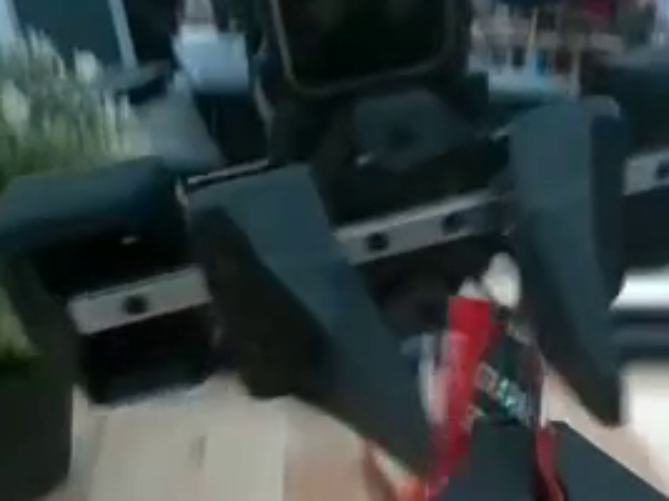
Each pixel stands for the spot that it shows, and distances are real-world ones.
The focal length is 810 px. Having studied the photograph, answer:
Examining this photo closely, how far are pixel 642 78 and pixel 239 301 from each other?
11.3 cm

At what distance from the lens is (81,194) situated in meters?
0.192

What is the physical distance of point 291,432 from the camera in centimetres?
47.4

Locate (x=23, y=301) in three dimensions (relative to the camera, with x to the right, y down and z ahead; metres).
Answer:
(-0.068, 0.012, 0.192)

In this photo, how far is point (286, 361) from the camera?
18.3cm

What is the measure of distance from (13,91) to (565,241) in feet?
0.861

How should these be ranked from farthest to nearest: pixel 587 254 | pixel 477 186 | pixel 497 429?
pixel 477 186
pixel 587 254
pixel 497 429

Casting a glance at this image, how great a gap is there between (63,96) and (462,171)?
22.2 centimetres

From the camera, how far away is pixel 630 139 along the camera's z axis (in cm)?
20.6

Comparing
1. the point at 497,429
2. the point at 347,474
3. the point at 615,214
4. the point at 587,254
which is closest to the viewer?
the point at 497,429

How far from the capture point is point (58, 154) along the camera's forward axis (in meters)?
0.355

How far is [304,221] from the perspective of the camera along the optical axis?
6.99 inches

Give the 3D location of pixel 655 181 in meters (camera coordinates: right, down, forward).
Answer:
(0.086, -0.019, 0.210)

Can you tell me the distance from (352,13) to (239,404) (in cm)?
34.6

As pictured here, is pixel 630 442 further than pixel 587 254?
Yes

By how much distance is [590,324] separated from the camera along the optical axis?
14.9cm

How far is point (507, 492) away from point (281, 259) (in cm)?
10.0

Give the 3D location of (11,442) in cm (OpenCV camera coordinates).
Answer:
(-14.6, 8.9, 39.2)

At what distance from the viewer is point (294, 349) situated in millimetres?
177

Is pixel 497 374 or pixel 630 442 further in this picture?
pixel 630 442

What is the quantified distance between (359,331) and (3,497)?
0.310 meters

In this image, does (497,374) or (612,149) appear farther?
(612,149)

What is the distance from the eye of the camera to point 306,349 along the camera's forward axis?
0.566ft
